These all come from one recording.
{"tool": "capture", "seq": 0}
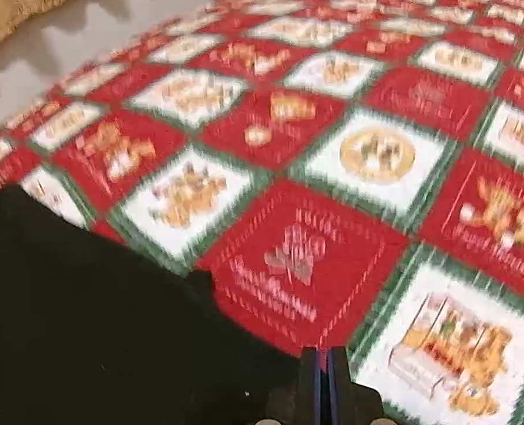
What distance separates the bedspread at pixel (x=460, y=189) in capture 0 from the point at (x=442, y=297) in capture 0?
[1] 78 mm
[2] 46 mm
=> 1
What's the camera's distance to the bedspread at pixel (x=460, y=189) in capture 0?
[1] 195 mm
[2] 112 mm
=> 1
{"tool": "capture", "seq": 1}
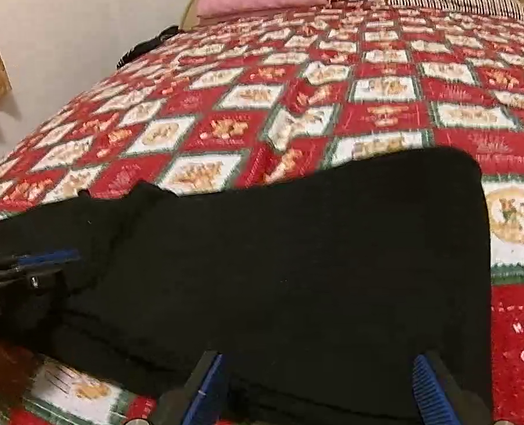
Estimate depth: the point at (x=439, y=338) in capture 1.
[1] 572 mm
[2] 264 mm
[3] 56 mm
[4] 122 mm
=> 4
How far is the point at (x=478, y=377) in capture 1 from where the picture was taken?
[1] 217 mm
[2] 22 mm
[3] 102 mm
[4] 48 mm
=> 3
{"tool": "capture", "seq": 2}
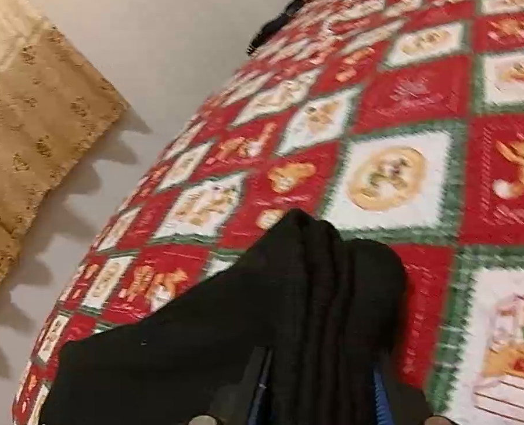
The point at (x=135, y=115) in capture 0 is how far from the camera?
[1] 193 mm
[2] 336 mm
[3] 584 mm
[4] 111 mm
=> 2
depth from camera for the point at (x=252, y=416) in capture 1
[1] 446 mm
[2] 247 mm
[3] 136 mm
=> 3
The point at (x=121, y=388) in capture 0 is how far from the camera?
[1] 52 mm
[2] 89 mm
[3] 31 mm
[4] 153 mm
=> 4
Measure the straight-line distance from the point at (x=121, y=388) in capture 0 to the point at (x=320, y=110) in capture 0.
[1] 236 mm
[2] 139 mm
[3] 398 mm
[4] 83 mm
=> 1
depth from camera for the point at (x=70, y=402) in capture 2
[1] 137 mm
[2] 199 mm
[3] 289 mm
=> 2
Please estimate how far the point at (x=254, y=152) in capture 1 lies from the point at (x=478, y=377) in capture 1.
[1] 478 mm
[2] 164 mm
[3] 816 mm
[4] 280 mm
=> 4
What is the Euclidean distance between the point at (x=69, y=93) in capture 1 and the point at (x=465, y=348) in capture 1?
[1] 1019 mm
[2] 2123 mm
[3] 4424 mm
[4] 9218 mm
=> 2
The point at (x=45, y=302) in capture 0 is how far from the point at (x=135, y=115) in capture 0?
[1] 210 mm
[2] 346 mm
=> 1
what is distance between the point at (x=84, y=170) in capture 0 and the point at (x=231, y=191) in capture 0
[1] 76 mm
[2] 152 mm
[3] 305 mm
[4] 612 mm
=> 2
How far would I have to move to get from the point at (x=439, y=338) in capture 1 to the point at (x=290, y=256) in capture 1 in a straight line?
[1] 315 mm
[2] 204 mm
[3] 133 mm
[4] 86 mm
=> 4
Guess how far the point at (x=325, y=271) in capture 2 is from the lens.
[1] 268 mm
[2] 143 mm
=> 2
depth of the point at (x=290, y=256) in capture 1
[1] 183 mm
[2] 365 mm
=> 1
